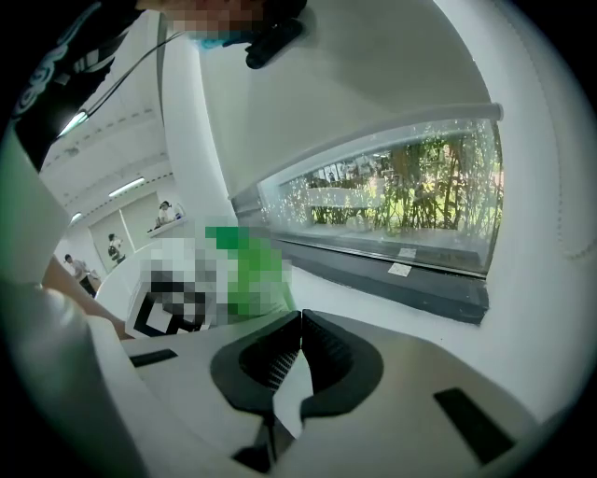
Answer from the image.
How far back from the lens is point x=372, y=274?
A. 288 mm
B. 182 mm
A
Which is closer to the camera if you compare point x=307, y=203 and point x=351, y=273?
A. point x=307, y=203
B. point x=351, y=273
B
Depth estimate for point x=326, y=175, please.
A. 274 mm
B. 475 mm
C. 158 mm
B
What's the distance to point x=319, y=116 from the camera position?
A. 192 mm
B. 384 mm
A
